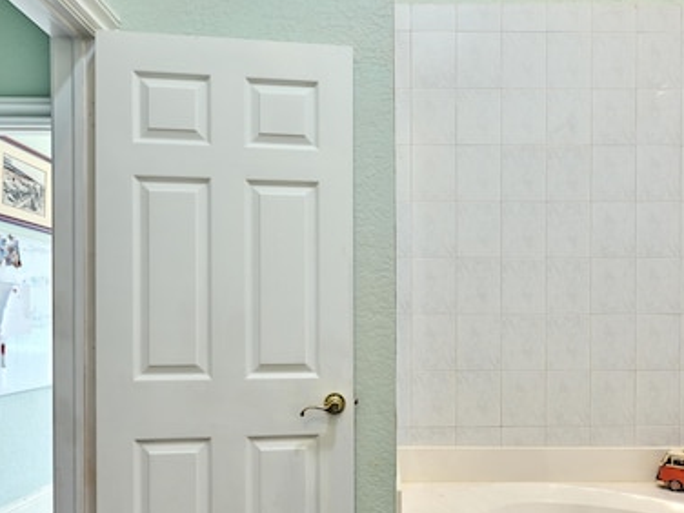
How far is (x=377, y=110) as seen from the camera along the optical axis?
79.1 inches

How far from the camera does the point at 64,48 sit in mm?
1949

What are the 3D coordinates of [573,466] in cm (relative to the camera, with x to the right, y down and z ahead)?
(93, 84, 239)

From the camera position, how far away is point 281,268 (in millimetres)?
1907

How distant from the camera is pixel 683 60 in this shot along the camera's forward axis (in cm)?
251

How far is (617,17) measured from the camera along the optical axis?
2547mm

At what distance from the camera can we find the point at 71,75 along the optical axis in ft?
6.37

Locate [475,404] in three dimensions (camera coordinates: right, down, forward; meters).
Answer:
(0.55, 0.60, 2.47)

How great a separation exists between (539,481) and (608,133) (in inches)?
56.1

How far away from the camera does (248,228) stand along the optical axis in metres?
1.91

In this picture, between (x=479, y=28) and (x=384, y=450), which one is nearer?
(x=384, y=450)

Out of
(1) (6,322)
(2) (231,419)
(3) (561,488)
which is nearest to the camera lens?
(2) (231,419)

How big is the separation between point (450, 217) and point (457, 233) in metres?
0.07

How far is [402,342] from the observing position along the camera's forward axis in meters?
2.52

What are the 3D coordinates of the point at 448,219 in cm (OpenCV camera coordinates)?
(44, -15, 255)

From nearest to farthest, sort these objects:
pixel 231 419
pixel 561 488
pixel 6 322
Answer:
pixel 231 419 < pixel 561 488 < pixel 6 322

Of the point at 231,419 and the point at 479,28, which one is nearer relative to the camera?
the point at 231,419

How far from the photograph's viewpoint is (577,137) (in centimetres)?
252

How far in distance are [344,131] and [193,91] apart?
452 mm

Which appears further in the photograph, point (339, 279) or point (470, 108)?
point (470, 108)

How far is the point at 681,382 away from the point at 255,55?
2.00 meters

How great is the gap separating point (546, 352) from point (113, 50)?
6.05 feet

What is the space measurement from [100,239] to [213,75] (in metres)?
0.58
